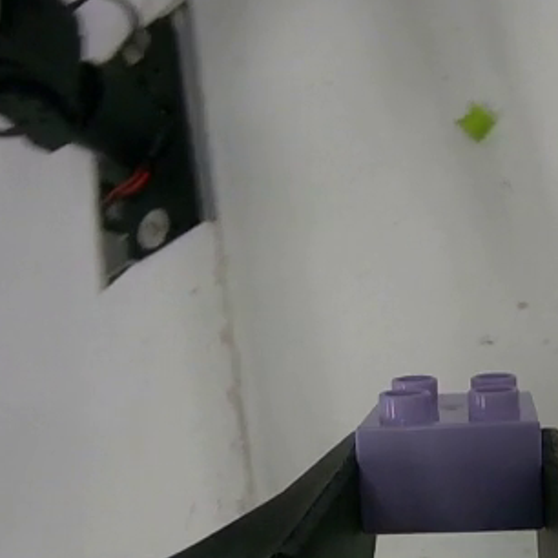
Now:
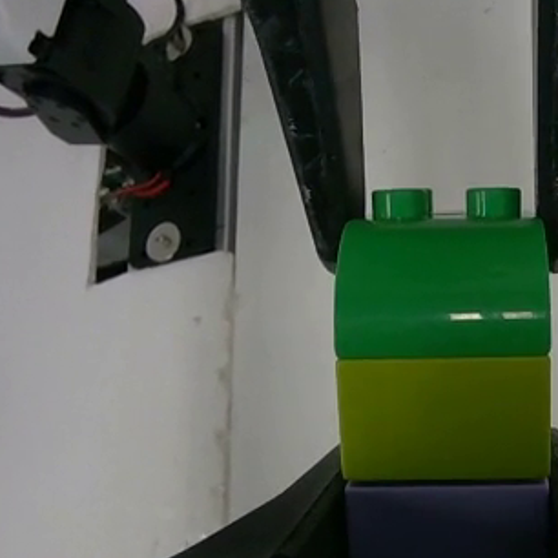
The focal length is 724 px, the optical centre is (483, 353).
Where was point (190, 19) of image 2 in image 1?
[143, 22]
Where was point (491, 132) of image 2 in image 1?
[422, 29]
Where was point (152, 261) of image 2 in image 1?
[147, 249]
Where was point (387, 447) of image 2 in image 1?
moved
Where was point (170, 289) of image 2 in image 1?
[167, 269]
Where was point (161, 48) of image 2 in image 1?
[120, 57]
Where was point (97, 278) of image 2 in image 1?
[107, 283]
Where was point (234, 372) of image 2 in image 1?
[233, 330]
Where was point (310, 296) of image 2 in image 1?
[287, 238]
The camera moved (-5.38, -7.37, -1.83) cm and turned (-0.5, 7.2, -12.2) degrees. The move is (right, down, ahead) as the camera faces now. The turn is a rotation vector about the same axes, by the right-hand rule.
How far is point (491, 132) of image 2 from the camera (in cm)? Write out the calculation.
Same point in image 1: (422, 29)
Lens distortion: small
Without the rotation = (422, 29) rotated by (0.5, -7.2, 12.2) degrees = (402, 2)
Disparity in y = 2 - 132 = -130 px
Pixels from centre = 2 - 353 = -351 px
Depth = (focal length * move down - pixels from centre * move ahead) / disparity = (724 * (-7.37) - (-351) * (-1.83)) / (-130) = (-5335.88 - 642.33) / (-130) = -5978.21 / (-130) = 46.0 cm
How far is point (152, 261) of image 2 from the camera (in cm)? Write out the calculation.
Same point in image 1: (147, 249)
Lens distortion: small
Without the rotation = (147, 249) rotated by (0.5, -7.2, 12.2) degrees = (62, 152)
Disparity in y = 152 - 261 = -109 px
Pixels from centre = 152 - 353 = -201 px
Depth = (focal length * move down - pixels from centre * move ahead) / disparity = (724 * (-7.37) - (-201) * (-1.83)) / (-109) = (-5335.88 - 367.83) / (-109) = -5703.71 / (-109) = 52.3 cm
